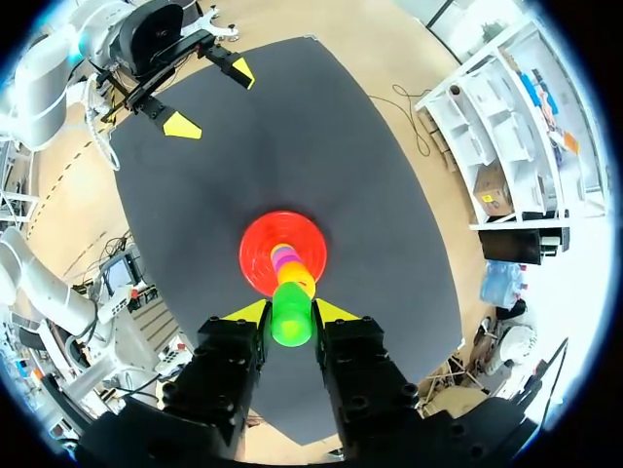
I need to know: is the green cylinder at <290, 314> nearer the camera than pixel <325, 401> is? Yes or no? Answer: yes
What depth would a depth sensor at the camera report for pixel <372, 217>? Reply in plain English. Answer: About 43.3 cm from the camera.
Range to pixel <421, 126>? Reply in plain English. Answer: Depth: 123.6 cm.
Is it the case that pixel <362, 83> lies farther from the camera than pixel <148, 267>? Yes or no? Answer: yes
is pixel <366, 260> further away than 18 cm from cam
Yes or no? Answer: yes
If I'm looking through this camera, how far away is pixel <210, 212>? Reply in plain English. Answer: Approximately 39.1 cm.
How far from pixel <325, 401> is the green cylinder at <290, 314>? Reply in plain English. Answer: About 53.9 cm apart.
